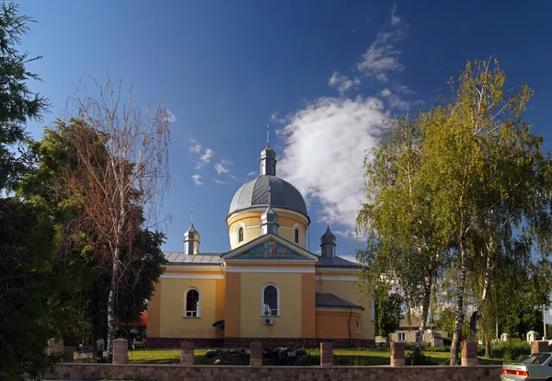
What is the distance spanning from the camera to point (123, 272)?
65.5 ft

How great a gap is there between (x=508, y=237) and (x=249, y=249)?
1513 centimetres

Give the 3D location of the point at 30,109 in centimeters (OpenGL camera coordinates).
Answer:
(-486, 160, -1036)

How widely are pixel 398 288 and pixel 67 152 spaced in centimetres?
1466

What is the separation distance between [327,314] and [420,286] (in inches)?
443

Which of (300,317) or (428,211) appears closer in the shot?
(428,211)

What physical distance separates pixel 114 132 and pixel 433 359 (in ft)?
51.9

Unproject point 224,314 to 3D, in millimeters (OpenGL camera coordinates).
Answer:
(-3251, -7740, -32688)

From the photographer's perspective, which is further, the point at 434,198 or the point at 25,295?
the point at 434,198

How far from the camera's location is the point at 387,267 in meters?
20.7

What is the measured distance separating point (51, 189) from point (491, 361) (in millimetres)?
20123

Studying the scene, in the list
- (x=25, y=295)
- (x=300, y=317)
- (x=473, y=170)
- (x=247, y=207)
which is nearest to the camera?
(x=25, y=295)

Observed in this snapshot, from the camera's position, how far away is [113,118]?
19953mm

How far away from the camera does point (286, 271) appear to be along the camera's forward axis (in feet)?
98.8

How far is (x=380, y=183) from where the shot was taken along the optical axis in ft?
72.8

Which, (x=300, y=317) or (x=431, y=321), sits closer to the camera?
(x=431, y=321)

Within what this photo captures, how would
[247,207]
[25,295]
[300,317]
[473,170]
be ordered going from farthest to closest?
[247,207], [300,317], [473,170], [25,295]

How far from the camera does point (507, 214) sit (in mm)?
19094

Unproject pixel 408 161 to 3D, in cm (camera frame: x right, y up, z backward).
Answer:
(541, 119, -2142)

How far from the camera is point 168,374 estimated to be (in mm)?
17312

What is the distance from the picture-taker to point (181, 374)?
1728 cm

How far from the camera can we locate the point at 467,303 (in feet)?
72.8

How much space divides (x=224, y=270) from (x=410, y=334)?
32.1 meters
